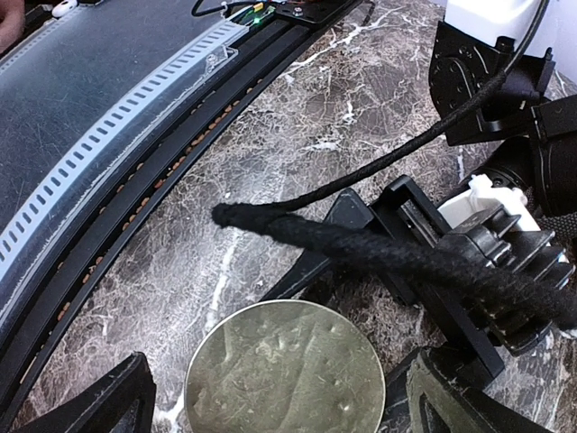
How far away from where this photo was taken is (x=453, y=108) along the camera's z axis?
0.161m

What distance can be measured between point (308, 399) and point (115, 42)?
17.53 inches

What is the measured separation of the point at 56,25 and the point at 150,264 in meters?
0.537

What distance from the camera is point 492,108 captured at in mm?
140

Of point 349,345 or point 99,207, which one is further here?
point 99,207

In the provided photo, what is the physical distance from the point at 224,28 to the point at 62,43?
275mm

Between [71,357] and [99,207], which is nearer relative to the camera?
[71,357]

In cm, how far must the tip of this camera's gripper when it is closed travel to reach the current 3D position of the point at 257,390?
2.2

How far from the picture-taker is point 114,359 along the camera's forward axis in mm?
171

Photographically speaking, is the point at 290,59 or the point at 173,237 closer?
the point at 173,237

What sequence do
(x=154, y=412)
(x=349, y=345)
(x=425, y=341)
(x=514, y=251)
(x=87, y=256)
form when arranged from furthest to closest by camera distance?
(x=87, y=256) → (x=425, y=341) → (x=154, y=412) → (x=349, y=345) → (x=514, y=251)

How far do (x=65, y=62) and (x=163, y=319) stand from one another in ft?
1.252

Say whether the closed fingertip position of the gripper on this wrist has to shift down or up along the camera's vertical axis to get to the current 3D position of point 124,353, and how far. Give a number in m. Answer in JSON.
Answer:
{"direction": "down", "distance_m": 0.038}

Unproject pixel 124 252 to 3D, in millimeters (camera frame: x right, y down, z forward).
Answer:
(-113, 26, 206)

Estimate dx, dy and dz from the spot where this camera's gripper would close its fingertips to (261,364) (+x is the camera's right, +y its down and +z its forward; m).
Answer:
(-0.008, 0.006, 0.018)

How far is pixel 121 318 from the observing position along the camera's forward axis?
184mm

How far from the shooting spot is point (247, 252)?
0.208 meters

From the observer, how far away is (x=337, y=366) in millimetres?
114

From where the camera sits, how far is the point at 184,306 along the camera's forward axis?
0.190 metres

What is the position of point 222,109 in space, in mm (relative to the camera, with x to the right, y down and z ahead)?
(-53, -98, 269)

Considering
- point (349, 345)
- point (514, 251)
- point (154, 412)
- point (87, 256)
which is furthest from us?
point (87, 256)

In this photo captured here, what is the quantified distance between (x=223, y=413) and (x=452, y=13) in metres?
0.233

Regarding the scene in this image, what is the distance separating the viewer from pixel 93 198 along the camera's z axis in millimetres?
225

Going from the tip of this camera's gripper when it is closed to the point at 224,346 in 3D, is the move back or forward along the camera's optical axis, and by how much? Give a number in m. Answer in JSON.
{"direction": "forward", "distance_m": 0.020}

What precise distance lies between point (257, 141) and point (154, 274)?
0.133 m

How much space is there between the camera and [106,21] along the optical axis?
369 mm

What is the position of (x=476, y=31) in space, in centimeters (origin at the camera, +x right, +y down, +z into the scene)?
(10.8, -10.2, 12.4)
